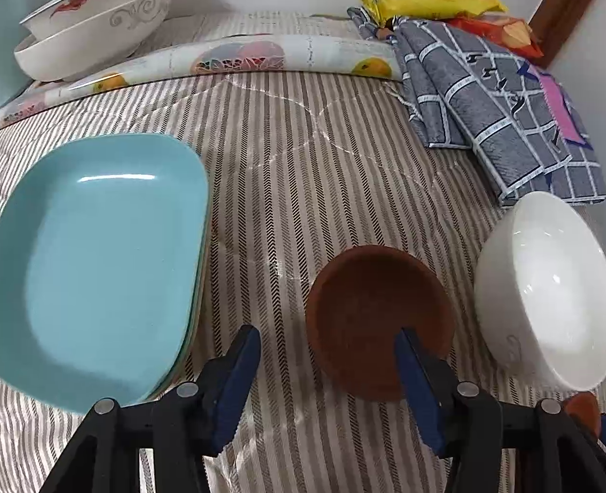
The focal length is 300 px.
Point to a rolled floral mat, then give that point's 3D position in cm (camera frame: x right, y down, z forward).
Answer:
(245, 58), at (-5.2, -16.0, 21.4)

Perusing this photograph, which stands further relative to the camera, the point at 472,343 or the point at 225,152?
the point at 225,152

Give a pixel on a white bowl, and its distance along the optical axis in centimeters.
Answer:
(549, 288), 14.9 centimeters

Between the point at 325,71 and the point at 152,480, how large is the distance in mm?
323

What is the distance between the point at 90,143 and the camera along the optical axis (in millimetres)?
137

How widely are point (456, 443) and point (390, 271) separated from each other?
9.1cm

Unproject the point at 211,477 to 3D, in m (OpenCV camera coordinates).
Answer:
(-0.047, 0.110, 0.107)

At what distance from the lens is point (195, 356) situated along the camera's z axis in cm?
13.3

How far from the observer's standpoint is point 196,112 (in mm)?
205

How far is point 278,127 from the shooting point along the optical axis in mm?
205

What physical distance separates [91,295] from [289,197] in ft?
0.423

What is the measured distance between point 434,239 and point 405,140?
0.296 feet

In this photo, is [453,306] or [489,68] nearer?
[453,306]

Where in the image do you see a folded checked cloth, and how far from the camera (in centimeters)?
(496, 99), 16.7 centimeters

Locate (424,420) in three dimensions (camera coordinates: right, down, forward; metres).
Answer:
(0.035, 0.051, 0.071)

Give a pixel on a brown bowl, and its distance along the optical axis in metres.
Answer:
(375, 307), 0.137 metres

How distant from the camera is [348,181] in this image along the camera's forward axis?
190mm

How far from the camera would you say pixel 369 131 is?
0.709 ft

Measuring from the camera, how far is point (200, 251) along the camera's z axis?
0.114m

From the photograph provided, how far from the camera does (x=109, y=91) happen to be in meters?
0.210

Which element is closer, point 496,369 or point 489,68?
point 496,369
